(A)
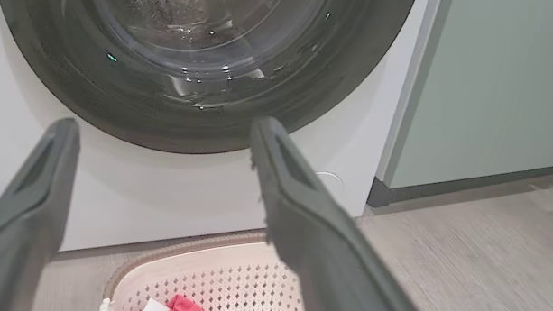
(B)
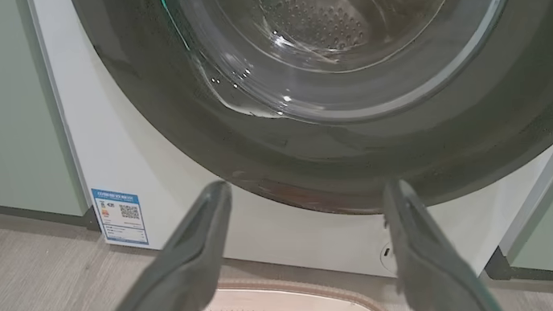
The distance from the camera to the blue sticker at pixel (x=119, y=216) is 62 centimeters.
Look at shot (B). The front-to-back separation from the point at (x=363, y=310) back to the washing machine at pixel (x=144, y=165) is 9 centimeters.
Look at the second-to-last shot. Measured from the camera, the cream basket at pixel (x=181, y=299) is 62 centimeters away.
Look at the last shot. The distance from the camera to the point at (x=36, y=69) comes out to 48 centimeters.
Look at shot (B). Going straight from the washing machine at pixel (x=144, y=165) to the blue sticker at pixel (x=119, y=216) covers 12 centimeters.
